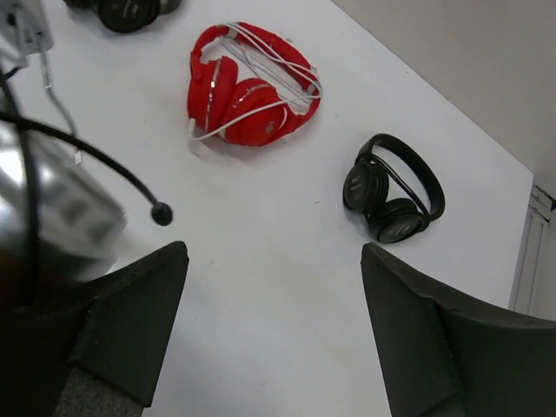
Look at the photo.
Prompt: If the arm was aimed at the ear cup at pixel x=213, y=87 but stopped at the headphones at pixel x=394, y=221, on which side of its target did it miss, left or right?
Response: Right.

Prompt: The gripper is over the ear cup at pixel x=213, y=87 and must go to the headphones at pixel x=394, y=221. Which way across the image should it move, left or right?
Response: Right.

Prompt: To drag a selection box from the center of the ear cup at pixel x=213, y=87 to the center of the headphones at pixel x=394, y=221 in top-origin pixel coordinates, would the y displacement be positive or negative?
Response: Positive.

